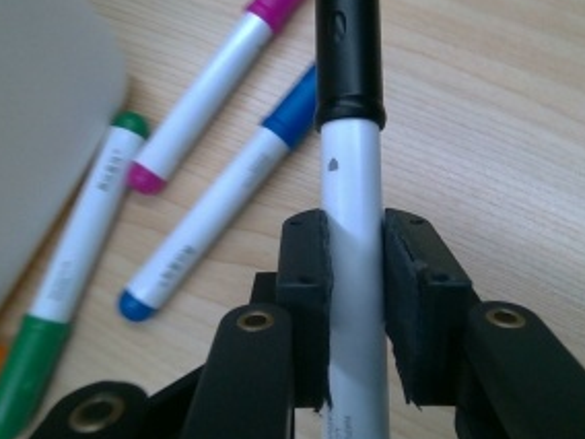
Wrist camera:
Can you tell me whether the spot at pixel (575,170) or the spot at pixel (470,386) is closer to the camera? The spot at pixel (470,386)
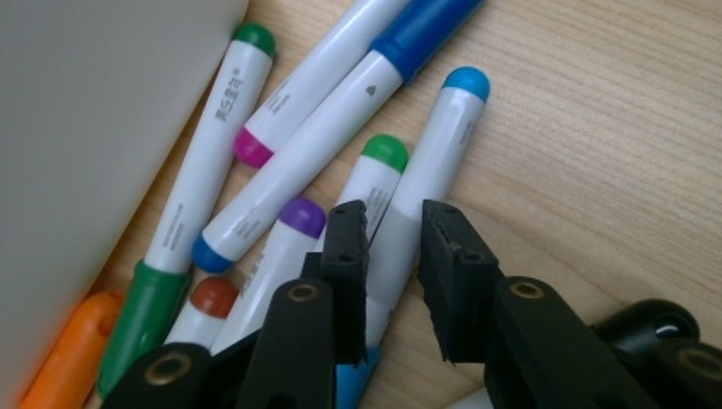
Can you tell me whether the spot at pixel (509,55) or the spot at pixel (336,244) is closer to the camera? The spot at pixel (336,244)
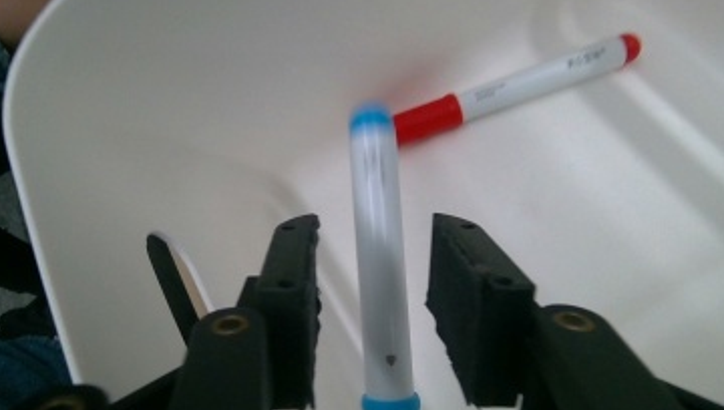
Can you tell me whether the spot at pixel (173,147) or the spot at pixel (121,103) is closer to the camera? The spot at pixel (121,103)
